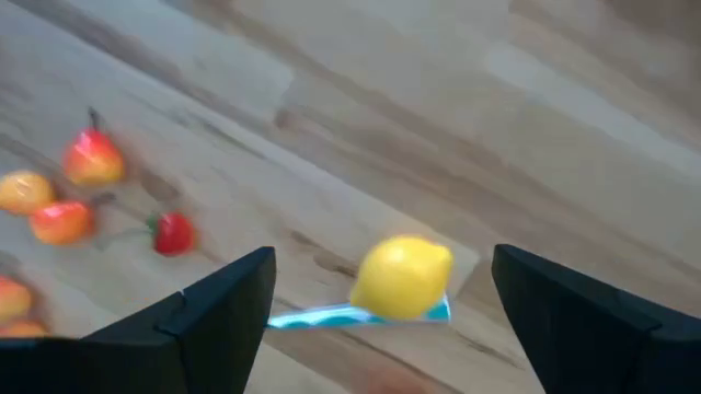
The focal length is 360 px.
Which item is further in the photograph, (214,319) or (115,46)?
(115,46)

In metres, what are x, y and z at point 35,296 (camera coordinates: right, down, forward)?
(-0.259, 0.080, 0.281)

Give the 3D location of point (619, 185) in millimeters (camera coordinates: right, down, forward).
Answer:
(137, -6, 184)

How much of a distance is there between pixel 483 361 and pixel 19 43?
365mm

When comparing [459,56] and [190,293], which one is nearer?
[190,293]

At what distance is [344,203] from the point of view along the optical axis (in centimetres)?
21.5

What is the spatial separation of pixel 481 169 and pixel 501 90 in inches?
1.67

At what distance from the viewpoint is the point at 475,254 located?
0.21 meters

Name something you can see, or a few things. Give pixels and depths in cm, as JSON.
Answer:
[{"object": "lemon", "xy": [400, 278], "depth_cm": 18.1}]

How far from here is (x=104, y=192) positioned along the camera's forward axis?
0.806ft

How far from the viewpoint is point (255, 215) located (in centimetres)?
22.8

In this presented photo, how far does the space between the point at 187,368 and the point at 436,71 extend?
0.573 feet

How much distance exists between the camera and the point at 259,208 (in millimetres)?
226

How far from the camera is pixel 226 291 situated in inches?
2.91

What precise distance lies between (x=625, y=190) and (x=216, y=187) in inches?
9.30

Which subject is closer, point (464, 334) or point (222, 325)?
point (222, 325)

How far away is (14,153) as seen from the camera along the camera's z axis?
0.830 ft

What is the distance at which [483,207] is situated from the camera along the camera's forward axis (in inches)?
7.85
